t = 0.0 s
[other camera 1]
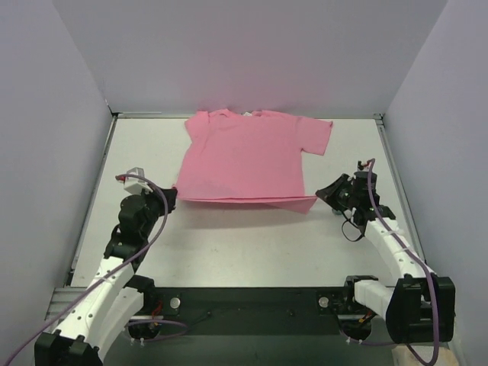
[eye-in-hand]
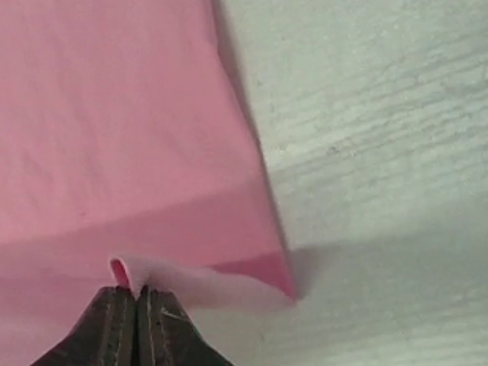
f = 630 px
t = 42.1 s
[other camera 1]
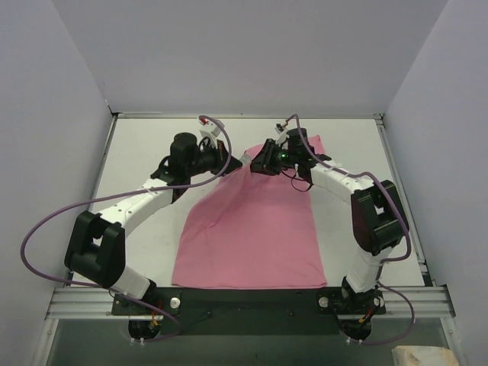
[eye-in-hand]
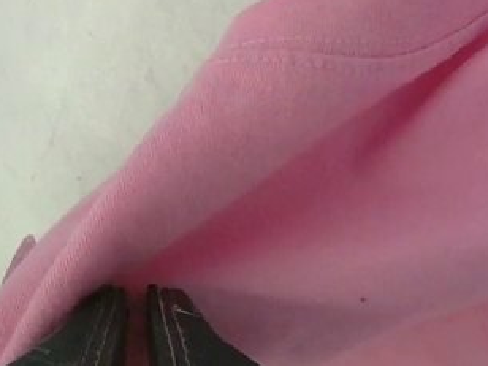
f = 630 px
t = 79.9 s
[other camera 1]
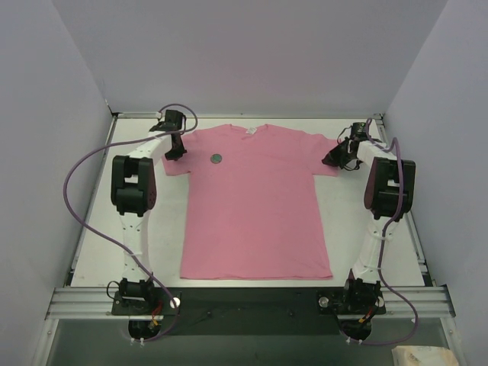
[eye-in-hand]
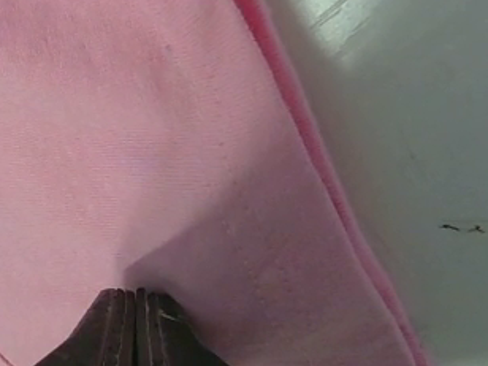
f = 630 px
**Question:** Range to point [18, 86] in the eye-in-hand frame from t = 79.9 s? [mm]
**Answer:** 134 millimetres

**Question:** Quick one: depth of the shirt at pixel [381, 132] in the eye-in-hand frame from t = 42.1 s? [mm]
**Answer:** 175 millimetres

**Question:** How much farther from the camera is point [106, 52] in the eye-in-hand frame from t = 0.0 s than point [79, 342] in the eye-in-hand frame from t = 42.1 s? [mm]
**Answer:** 192 millimetres

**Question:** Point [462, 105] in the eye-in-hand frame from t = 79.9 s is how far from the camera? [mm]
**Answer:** 101 millimetres

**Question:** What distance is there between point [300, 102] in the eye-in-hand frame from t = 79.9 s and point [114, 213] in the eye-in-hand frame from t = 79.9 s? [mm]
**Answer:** 55 millimetres

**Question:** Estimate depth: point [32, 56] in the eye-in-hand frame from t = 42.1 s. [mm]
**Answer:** 466 millimetres

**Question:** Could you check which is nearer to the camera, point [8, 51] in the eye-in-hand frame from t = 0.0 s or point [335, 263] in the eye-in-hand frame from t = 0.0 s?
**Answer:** Point [335, 263] in the eye-in-hand frame from t = 0.0 s

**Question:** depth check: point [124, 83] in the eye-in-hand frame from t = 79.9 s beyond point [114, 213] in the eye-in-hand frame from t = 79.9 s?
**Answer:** No

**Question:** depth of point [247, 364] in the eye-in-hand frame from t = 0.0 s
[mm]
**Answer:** 262 millimetres

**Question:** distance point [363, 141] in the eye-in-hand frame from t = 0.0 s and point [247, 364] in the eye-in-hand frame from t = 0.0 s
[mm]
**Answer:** 104 millimetres

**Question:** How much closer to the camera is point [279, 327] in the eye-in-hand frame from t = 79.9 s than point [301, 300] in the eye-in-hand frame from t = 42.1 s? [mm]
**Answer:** 21 millimetres

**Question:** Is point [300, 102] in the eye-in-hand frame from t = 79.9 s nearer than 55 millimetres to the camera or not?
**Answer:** No

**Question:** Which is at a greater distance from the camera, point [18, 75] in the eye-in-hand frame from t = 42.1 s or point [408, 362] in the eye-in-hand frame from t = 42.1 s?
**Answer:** Point [18, 75] in the eye-in-hand frame from t = 42.1 s

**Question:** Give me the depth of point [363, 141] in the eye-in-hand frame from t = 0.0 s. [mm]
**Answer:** 229 millimetres

